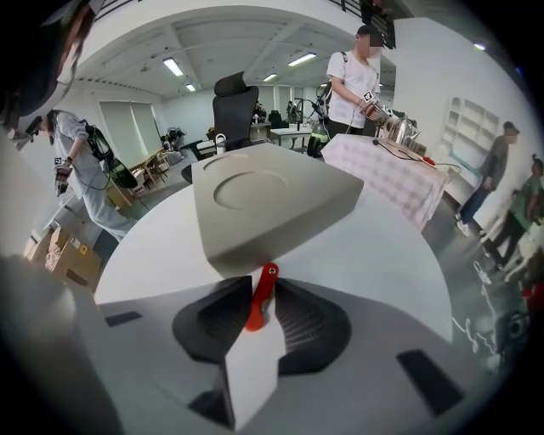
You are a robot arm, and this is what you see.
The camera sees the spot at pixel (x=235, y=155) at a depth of 0.225 m.
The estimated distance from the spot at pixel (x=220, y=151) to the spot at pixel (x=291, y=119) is 5.921 m.
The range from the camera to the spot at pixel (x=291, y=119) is 5.133 m.
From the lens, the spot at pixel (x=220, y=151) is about 1.039 m away.
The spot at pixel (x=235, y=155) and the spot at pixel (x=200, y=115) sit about 5.952 m from each other.
